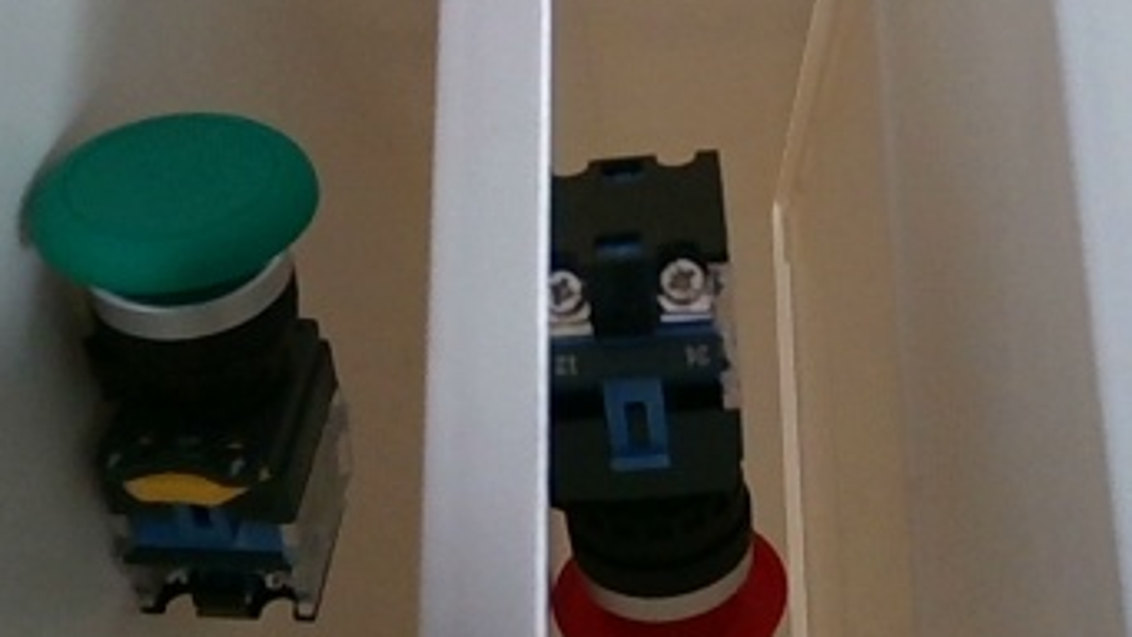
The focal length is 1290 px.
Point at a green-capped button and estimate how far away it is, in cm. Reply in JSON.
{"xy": [170, 207], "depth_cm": 17.0}
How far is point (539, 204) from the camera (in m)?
0.13
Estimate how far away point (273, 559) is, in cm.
19.6
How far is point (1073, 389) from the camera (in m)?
0.13
